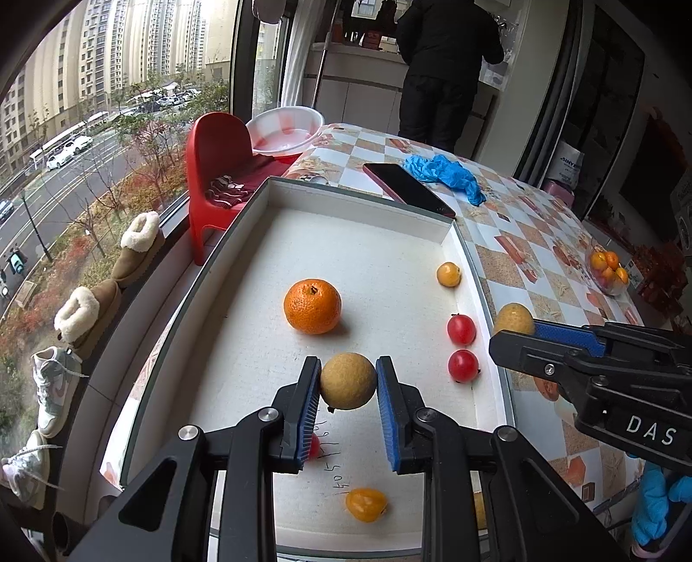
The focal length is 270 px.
First claim: the crumpled blue glove is nearer the camera than the orange mandarin at (312, 305). Second claim: the orange mandarin at (312, 305) is nearer the camera than the crumpled blue glove. Which is true, the second claim or the first claim? Answer in JSON.

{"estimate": "the second claim"}

Which side of the orange mandarin at (312, 305) would I tap, right or left as seen in the image, to move it farther from the crumpled blue glove? Answer in JSON.

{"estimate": "right"}

In a nearest-first ordering of the crumpled blue glove and the tan longan by distance from the camera, would placing the tan longan first be wrong or correct? Answer in JSON.

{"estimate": "correct"}

Picture a shutter sliding up over the image from the bottom. Which gets covered first: the crumpled blue glove or the tan longan? Answer in JSON.

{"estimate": "the tan longan"}

If the robot must leave behind whichever item appears nearer the top of the photo, which of the tan longan or the dark phone does it take? Answer in JSON.

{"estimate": "the tan longan"}

Advising a photographer using on-camera flash on two matching objects: which risks being overexposed, the dark phone or the tan longan? Answer in JSON.

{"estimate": "the tan longan"}

